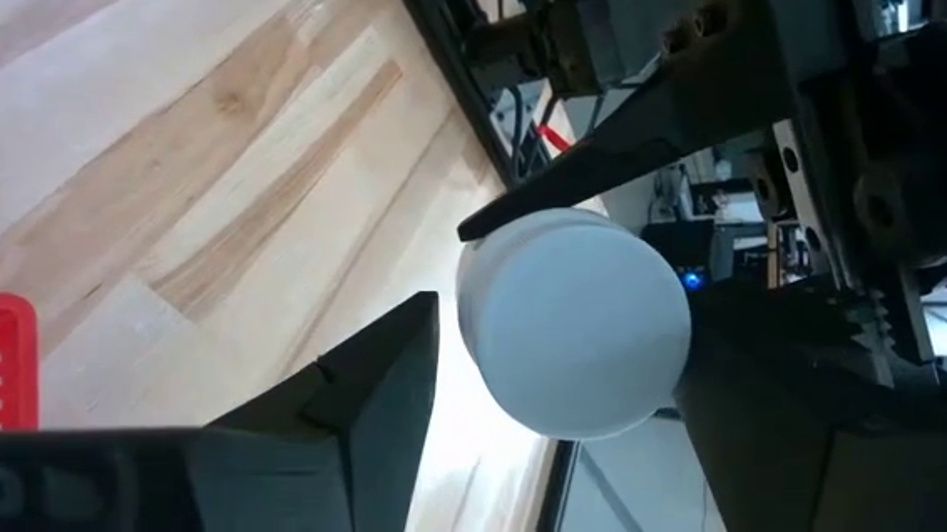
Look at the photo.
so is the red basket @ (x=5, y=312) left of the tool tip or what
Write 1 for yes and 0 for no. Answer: 1
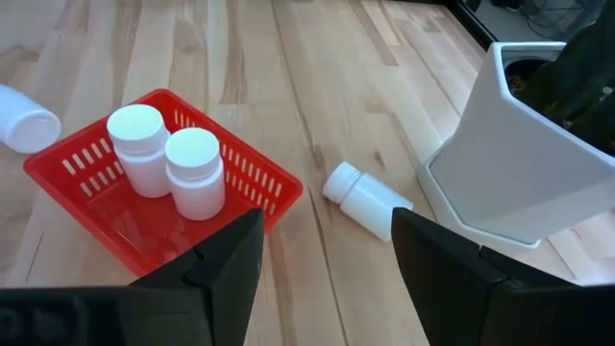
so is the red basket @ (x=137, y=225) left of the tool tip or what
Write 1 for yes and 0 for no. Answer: 1
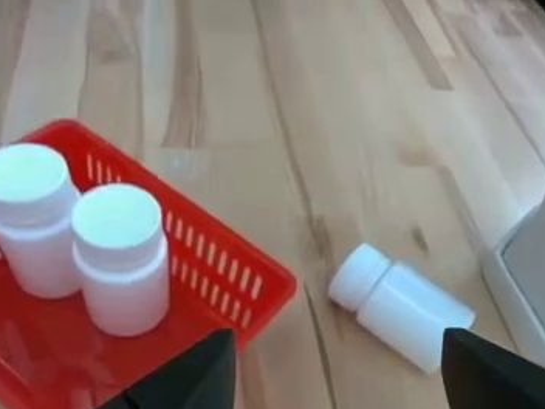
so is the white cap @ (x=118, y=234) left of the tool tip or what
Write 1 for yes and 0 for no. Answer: 1
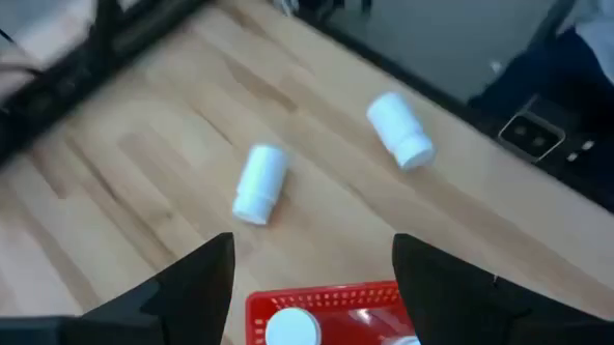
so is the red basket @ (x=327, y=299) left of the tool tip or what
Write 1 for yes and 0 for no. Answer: 0
